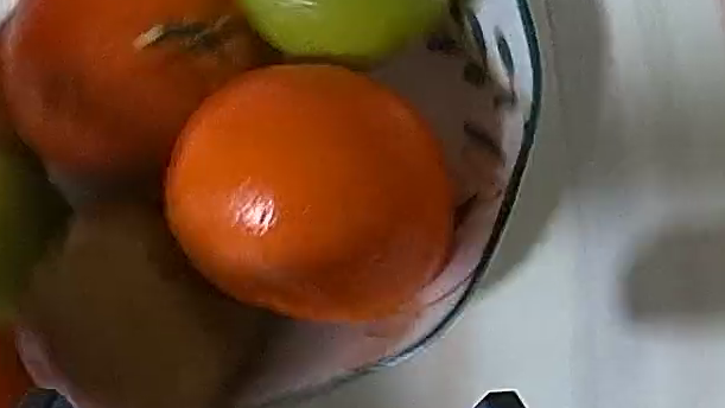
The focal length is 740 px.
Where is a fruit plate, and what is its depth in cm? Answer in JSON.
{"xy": [475, 74], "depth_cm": 16.0}
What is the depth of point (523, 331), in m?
0.17
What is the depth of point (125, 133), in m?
0.18
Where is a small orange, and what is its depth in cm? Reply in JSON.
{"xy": [310, 186], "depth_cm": 13.9}
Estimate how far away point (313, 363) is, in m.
0.17
